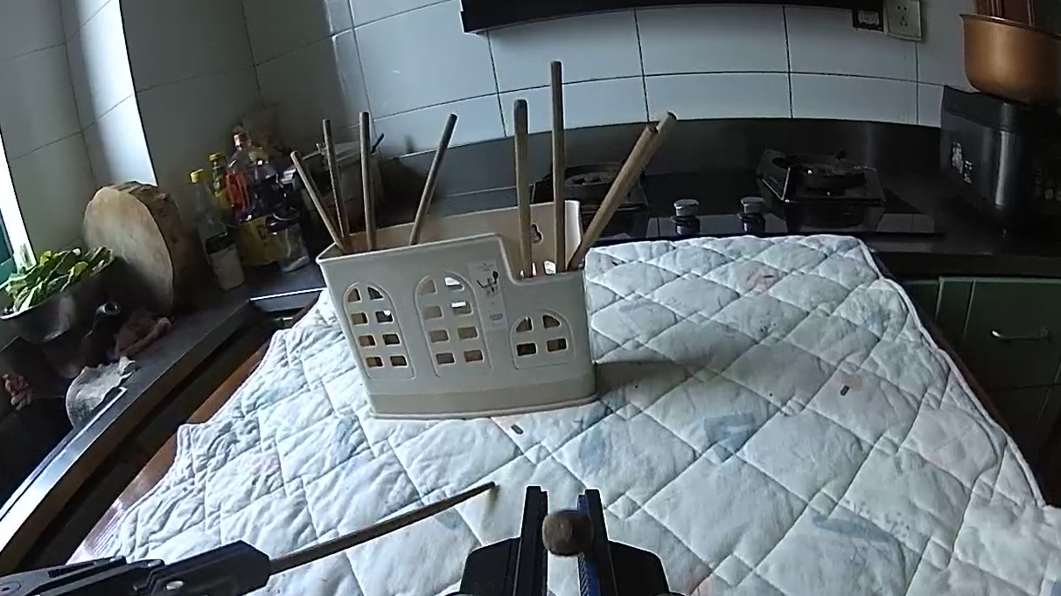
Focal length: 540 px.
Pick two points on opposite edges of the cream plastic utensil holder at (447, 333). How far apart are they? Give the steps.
True size ≈ 16.0 cm
Edge pixels: (444, 217), (467, 416)
Size in the image = √((467 − 444)² + (416 − 217)²) = 200 px
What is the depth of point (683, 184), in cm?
102.3
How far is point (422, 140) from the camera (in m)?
1.204
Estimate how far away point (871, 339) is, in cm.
42.8
